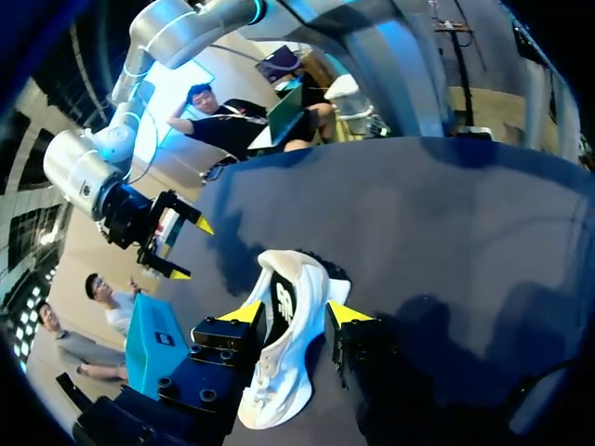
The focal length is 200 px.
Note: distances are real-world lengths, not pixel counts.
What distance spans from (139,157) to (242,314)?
2171 mm

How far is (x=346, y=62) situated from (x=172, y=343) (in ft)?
3.316

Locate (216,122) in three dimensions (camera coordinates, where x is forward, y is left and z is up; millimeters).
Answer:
(1183, 573, 756)

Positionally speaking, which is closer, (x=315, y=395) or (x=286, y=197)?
(x=315, y=395)

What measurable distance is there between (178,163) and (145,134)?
0.520m

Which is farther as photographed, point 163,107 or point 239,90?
point 239,90

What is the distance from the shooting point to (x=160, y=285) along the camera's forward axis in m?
0.777

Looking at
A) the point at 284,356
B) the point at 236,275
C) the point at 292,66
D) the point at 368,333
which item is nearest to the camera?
the point at 368,333

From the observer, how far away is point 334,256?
0.299 metres

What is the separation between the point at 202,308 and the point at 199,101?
133.4 centimetres

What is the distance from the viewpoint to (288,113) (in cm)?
100.4

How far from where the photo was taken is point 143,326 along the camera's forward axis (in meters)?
0.369

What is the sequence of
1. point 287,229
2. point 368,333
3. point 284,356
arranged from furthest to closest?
point 287,229 > point 284,356 > point 368,333

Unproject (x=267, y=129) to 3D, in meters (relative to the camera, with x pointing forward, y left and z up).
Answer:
(1.228, 0.198, 0.675)

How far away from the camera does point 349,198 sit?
333 mm

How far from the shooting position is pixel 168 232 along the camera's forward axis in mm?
1487

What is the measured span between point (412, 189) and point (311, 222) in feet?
0.613

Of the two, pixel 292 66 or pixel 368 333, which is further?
pixel 292 66

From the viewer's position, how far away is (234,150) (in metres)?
1.342

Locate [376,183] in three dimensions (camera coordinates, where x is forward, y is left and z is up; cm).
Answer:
(31.0, -13.8, 7.5)

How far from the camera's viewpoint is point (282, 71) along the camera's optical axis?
186.6cm

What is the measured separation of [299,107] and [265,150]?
0.358m

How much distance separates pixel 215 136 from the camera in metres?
1.232
